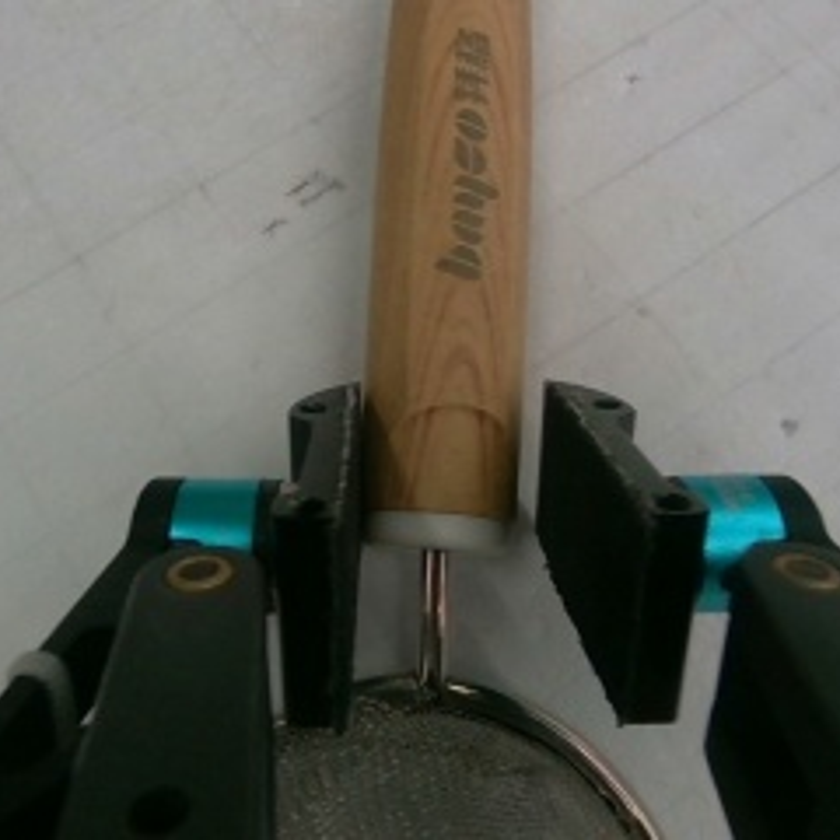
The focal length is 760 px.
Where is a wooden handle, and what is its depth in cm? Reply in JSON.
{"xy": [442, 376], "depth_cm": 8.7}
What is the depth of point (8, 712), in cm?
5.8
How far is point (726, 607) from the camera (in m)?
0.071
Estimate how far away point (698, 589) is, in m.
0.067
